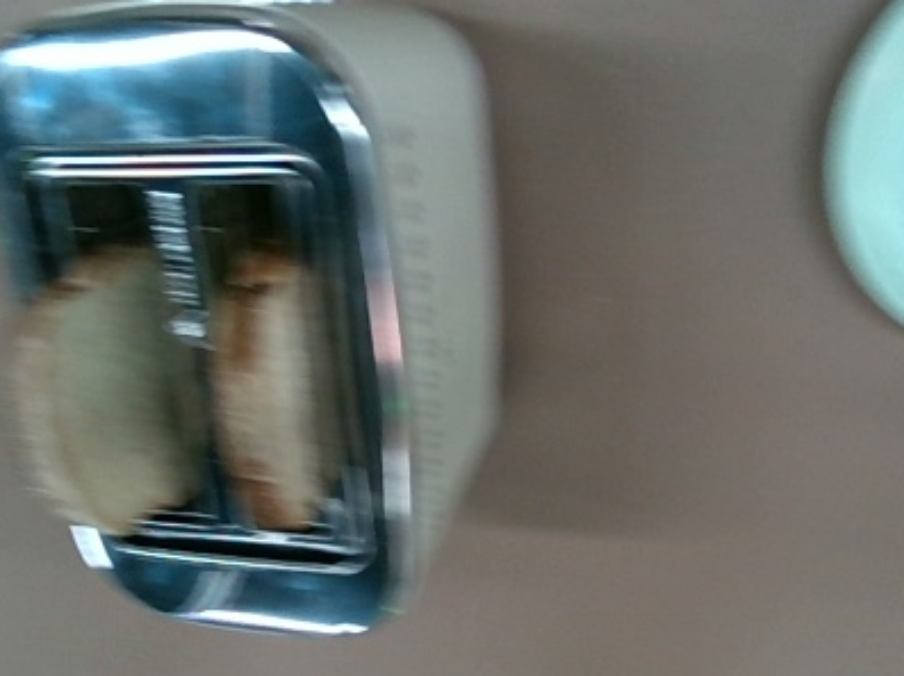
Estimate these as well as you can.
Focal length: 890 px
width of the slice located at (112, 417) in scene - 6.2 cm
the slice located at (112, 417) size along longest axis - 9.6 cm
